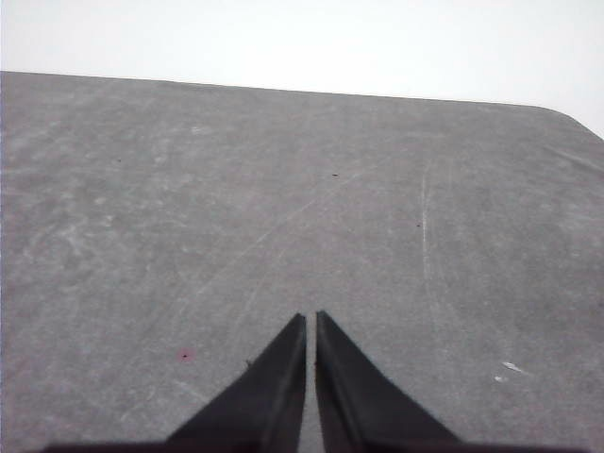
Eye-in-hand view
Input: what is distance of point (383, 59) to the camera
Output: 66.6 cm
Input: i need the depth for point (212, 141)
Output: 50.5 cm
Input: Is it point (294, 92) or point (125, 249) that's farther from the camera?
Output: point (294, 92)
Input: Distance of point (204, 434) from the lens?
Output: 6.8 cm
